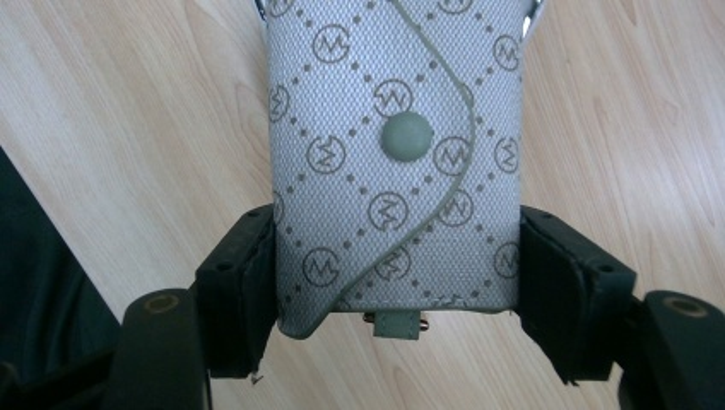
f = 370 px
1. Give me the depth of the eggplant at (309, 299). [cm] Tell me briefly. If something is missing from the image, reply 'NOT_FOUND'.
NOT_FOUND
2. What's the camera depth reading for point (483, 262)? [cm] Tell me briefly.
The scene depth at point (483, 262) is 8.3 centimeters.
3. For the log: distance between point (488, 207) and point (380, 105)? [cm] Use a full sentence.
The vector from point (488, 207) to point (380, 105) has a length of 3.2 centimeters.
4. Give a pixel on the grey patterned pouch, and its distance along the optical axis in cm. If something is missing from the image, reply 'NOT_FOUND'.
(394, 154), 7.9 centimeters
